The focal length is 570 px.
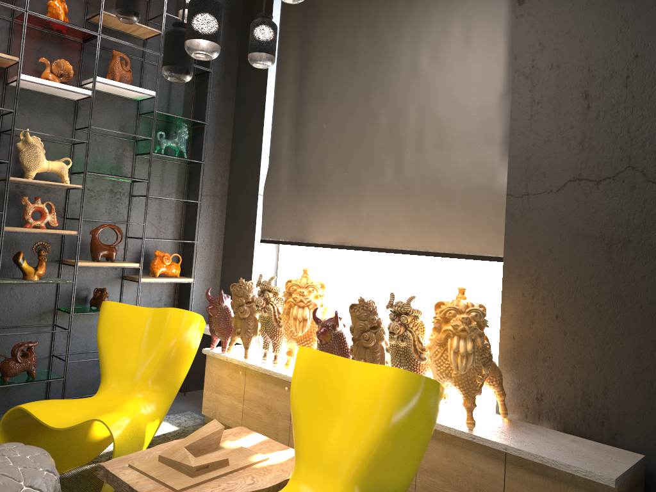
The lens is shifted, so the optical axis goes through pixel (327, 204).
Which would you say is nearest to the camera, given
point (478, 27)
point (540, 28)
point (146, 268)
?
point (540, 28)

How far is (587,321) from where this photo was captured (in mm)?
2671

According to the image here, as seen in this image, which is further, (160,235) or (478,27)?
(160,235)

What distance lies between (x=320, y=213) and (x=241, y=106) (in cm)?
146

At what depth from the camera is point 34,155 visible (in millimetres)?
3862

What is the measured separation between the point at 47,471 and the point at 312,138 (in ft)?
9.08

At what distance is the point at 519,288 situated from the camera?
2.91m

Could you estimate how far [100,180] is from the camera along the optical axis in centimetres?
443

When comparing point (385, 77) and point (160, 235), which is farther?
point (160, 235)

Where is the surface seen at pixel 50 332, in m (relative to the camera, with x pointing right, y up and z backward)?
(-1.91, -0.88, -3.90)

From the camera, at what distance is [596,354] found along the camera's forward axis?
2.63 metres

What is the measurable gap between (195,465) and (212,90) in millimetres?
3341

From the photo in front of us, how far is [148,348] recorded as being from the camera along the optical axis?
334 cm

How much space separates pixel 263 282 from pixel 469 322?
150 cm

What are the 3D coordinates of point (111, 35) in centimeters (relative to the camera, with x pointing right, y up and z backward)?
(-172, 134, -448)

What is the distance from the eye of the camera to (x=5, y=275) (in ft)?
12.9

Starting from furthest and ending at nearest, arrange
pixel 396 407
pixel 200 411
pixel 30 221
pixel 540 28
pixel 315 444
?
pixel 200 411 > pixel 30 221 > pixel 540 28 > pixel 315 444 > pixel 396 407

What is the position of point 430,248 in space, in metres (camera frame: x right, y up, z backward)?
(0.65, -0.28, -3.56)

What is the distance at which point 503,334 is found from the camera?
9.67ft

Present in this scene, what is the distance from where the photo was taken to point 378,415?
2.11m

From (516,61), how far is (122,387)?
9.39ft

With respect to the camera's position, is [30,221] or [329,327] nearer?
[329,327]

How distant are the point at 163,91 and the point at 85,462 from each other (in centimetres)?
291
